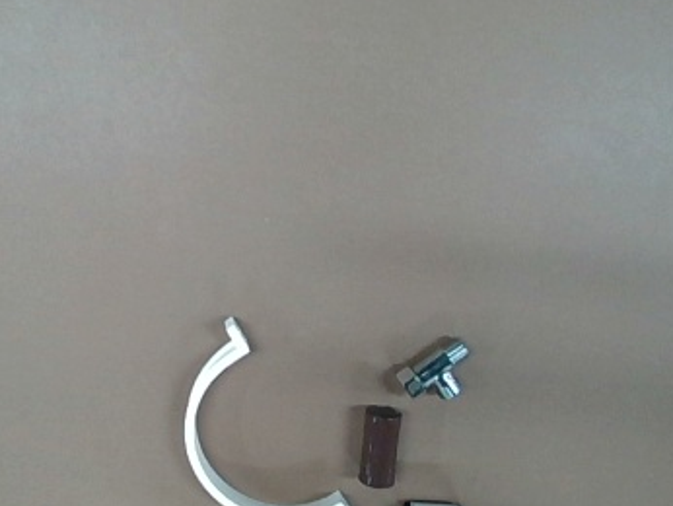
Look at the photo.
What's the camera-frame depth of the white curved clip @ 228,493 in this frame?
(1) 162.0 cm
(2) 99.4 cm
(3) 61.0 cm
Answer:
(3) 61.0 cm
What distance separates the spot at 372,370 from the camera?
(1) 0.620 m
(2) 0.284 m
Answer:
(1) 0.620 m
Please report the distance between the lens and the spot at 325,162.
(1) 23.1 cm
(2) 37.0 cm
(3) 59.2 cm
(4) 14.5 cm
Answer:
(3) 59.2 cm
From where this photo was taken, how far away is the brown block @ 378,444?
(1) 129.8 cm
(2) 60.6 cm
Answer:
(2) 60.6 cm
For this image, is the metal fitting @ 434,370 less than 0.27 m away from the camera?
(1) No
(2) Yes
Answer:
(1) No
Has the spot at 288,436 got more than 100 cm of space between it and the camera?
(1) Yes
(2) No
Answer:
(2) No
